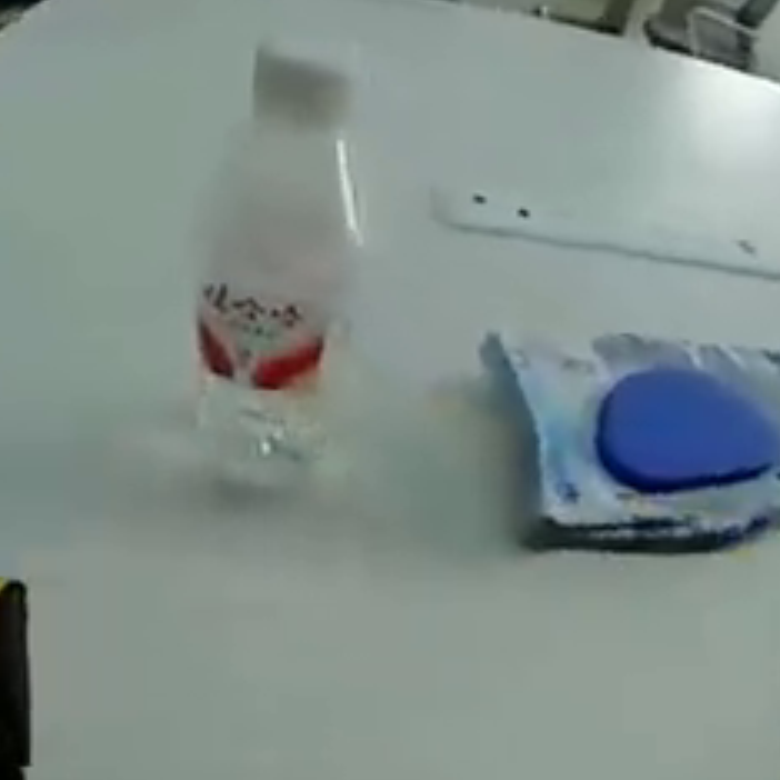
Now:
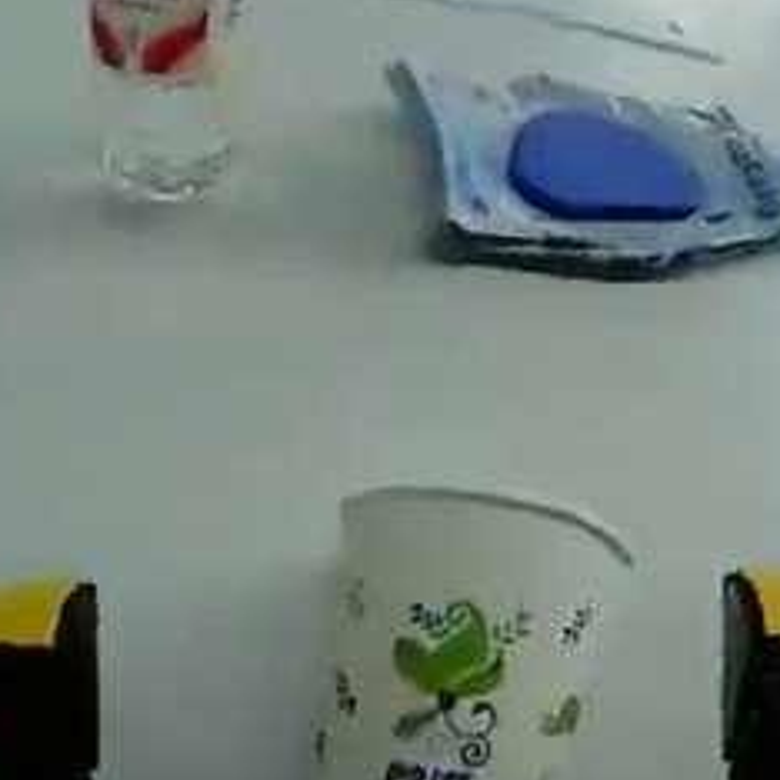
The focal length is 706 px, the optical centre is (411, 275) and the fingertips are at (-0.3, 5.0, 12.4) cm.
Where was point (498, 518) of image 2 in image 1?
out of view
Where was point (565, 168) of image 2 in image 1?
[650, 438]
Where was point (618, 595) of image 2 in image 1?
out of view
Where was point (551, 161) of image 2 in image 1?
[637, 431]
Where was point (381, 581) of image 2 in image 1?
out of view
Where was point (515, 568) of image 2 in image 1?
out of view
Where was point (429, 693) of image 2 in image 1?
out of view
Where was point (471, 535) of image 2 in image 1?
out of view
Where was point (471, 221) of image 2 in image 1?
[564, 513]
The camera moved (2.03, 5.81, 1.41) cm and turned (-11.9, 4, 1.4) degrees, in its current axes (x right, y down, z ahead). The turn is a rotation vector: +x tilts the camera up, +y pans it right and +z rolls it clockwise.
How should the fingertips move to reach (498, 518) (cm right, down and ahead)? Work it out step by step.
Match in image 1: out of view, so can't triangulate
Depth ≈ 14.1 cm
Right of the camera ≈ 1.8 cm
Down from the camera ≈ 5.1 cm
From the fingertips = (right, down, depth) − fingertips = (1.8, 5.1, 14.1) − (-0.3, 5.0, 12.4) = (2.1, 0.1, 1.7) cm
Between the fingers? no
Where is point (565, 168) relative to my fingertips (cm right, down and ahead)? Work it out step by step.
Match in image 1: (650, 438)
Lens distortion: too large to triangulate
Depth ≈ 32.1 cm
Right of the camera ≈ 7.2 cm
Down from the camera ≈ -5.0 cm
From the fingertips = (right, down, depth) − fingertips = (7.2, -5.0, 32.1) − (-0.3, 5.0, 12.4) = (7.5, -10.0, 19.7) cm
Between the fingers? no
